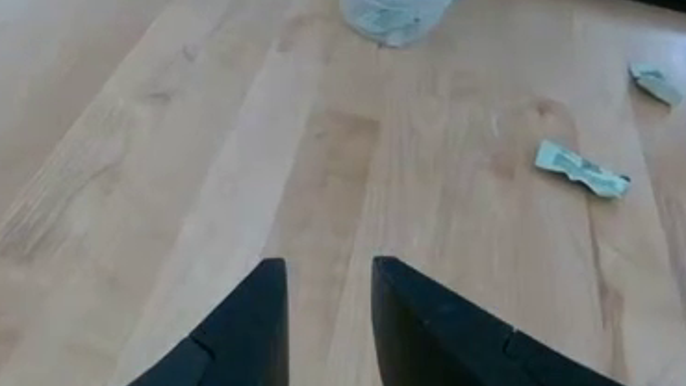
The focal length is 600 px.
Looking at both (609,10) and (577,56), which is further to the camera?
(609,10)

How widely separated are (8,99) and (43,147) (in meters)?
0.053

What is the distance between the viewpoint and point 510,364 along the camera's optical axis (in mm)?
69

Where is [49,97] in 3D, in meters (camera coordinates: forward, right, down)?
(0.368, -0.191, -0.062)

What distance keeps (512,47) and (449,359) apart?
1.540ft

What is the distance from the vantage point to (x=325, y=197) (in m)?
0.356

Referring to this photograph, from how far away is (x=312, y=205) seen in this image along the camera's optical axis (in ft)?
1.150

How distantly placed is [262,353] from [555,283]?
0.305 metres

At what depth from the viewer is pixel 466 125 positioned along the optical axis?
42.6 centimetres

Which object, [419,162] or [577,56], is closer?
[419,162]

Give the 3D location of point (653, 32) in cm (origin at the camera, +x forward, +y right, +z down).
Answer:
(55.9, 27.2, -14.2)

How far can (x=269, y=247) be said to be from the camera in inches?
12.75

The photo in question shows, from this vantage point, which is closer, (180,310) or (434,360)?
(434,360)

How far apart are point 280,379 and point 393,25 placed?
1.340 feet

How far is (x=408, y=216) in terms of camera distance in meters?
0.360

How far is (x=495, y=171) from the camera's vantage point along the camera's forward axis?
39.9cm

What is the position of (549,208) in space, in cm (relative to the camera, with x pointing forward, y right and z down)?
(38.6, 12.5, 0.9)

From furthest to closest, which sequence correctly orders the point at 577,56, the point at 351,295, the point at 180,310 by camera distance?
the point at 577,56 → the point at 351,295 → the point at 180,310

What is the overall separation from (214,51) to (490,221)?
0.744 ft

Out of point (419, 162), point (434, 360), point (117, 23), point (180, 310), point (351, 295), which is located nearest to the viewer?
point (434, 360)

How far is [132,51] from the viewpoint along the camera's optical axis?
414mm

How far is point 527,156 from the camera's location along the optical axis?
415mm

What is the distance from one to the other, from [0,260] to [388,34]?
12.46 inches
